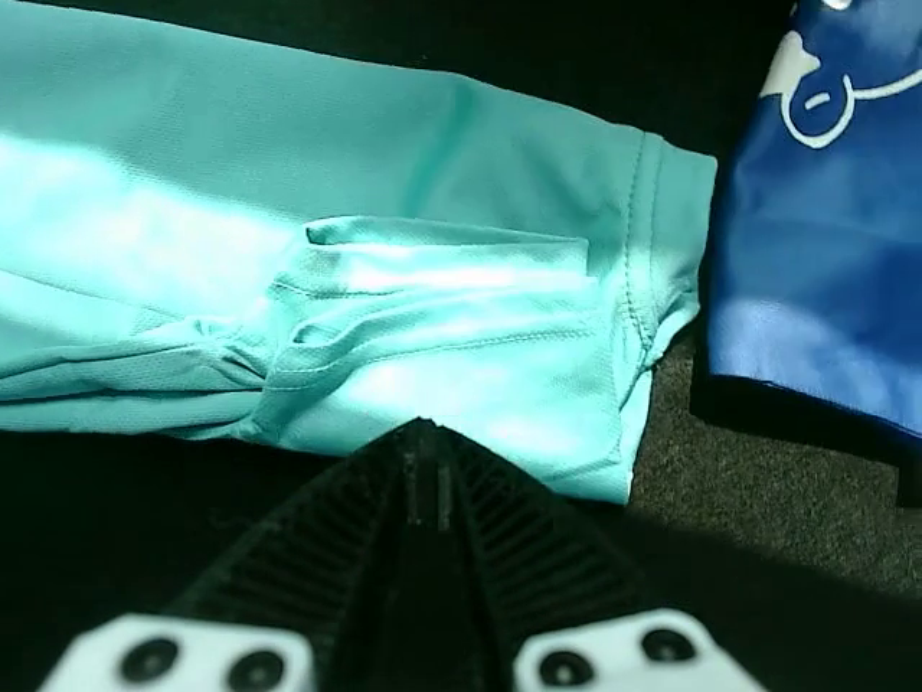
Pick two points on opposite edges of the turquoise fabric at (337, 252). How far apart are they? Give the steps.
Physical span ≈ 14.2 cm
Edges: (314, 451), (360, 64)
Span in pixels = sqrt((360 - 314)^2 + (451 - 64)^2) = 390 px
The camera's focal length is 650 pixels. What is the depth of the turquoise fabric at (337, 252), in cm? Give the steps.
Depth = focal length * physical span / span in pixels = 650 * 14.2 / 390 = 23.7 cm
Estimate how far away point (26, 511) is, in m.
0.25
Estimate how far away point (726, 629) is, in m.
0.26
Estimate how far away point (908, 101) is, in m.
0.22
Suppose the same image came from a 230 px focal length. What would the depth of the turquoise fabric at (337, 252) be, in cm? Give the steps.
Depth = focal length * physical span / span in pixels = 230 * 14.2 / 390 = 8.4 cm
